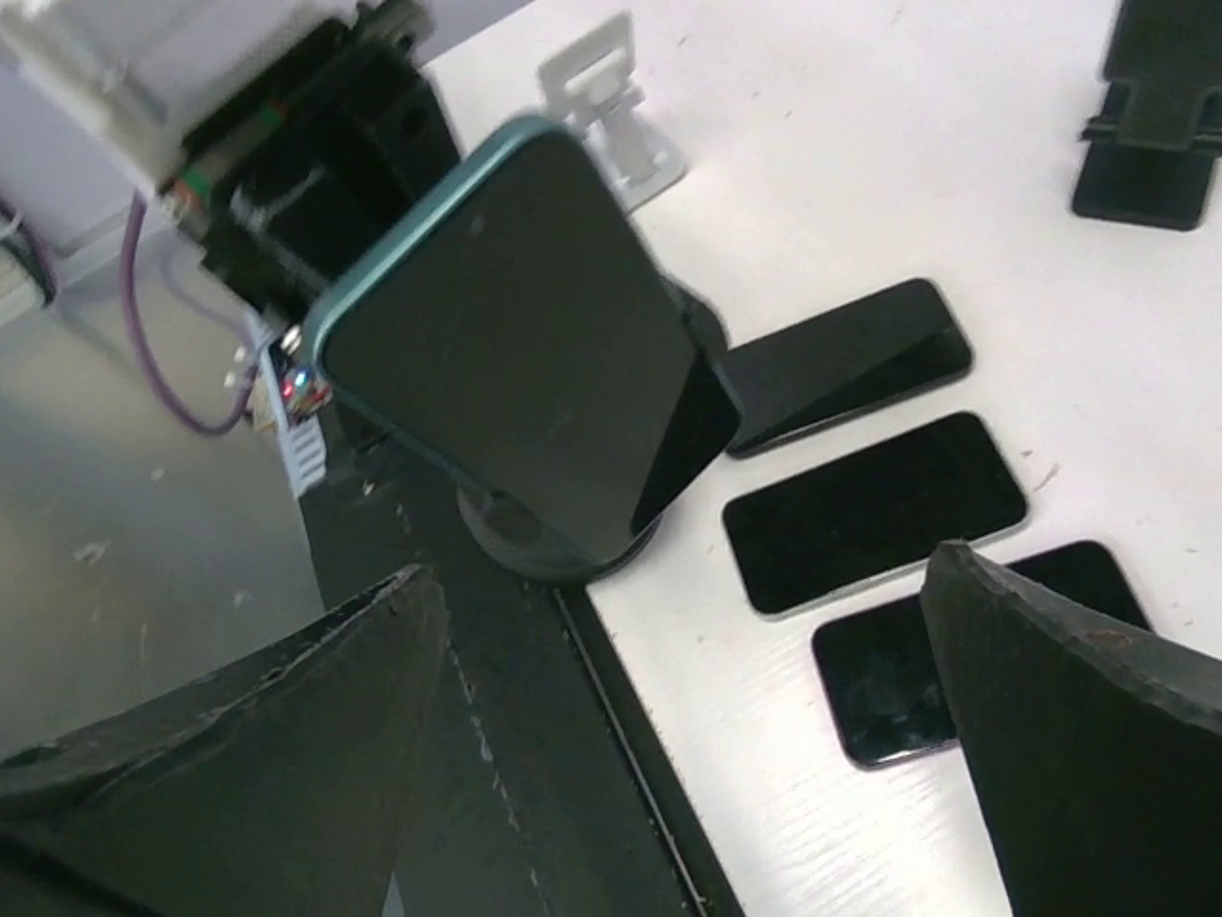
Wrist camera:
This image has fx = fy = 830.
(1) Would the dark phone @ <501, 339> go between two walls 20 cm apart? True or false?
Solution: True
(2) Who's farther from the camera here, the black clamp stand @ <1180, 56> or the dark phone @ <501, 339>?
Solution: The black clamp stand
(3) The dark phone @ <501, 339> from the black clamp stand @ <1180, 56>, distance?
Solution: Roughly 40.0 cm
